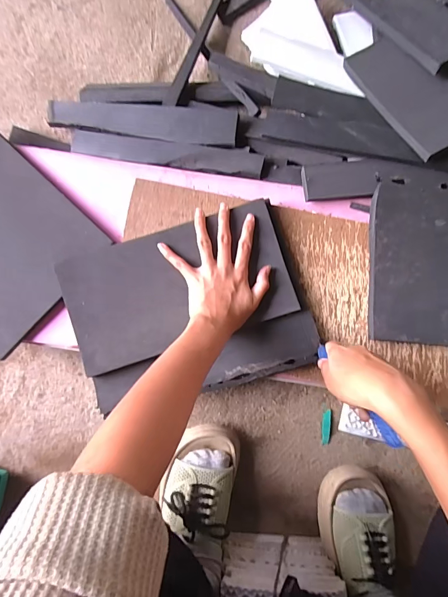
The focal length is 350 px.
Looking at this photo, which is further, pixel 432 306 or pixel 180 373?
pixel 432 306

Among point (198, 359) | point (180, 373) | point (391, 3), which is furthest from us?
point (391, 3)

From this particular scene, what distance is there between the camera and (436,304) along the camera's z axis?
450mm

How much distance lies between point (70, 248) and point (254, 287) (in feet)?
0.821

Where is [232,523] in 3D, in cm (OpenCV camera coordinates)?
(1.3, 34.4, 53.2)

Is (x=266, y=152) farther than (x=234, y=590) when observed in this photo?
Yes

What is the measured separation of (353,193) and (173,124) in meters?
0.273

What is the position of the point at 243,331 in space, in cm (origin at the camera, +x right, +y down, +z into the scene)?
(2.5, 4.2, 44.7)

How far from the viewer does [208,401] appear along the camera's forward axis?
53.2cm

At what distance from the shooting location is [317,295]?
1.551 feet

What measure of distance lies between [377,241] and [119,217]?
1.153 feet

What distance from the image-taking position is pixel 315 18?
1.622 ft

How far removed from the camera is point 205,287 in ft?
1.387

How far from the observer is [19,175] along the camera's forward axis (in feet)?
1.588

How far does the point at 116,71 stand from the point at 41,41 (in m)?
0.133

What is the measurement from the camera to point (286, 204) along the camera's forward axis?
1.615ft

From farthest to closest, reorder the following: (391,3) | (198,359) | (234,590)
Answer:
(391,3) > (234,590) > (198,359)

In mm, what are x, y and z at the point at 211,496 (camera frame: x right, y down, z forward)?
(-17, 267, 468)

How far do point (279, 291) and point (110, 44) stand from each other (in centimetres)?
47.8

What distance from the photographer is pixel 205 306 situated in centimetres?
40.8

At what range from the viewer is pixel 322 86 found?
18.98 inches

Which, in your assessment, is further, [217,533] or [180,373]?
[217,533]

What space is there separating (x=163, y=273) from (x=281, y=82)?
0.306 metres
